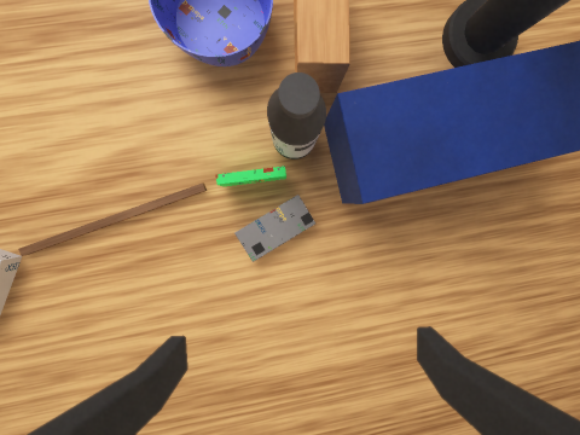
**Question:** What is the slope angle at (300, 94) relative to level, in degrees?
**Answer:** 0

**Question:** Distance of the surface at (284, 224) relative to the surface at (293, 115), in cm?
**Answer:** 17

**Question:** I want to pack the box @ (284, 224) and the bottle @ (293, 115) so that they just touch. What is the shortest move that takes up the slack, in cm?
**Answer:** 4

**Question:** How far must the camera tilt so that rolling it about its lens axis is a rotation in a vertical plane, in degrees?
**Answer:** 87

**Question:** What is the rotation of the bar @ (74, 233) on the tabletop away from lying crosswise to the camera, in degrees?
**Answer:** 20

